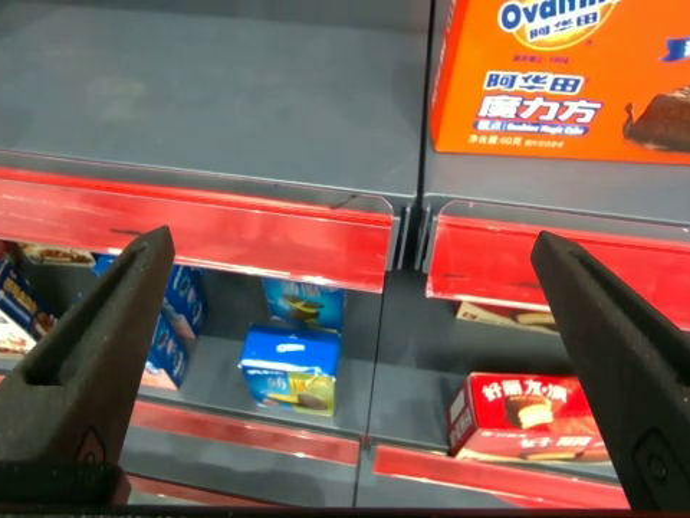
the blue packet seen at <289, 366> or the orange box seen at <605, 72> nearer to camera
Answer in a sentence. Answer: Looking at the blue packet seen at <289, 366> and the orange box seen at <605, 72>, what sits nearer the lens is the orange box.
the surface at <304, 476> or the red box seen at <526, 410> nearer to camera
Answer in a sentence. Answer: Looking at the surface at <304, 476> and the red box seen at <526, 410>, what sits nearer the lens is the red box seen at <526, 410>.
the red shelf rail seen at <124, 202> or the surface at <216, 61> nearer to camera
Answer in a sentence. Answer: Looking at the red shelf rail seen at <124, 202> and the surface at <216, 61>, what sits nearer the lens is the red shelf rail seen at <124, 202>.
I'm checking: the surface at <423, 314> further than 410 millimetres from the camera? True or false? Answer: True
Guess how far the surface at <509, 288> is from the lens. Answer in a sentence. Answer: The distance between the lens and the surface at <509, 288> is 23.3 centimetres.
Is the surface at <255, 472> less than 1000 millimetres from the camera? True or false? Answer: True
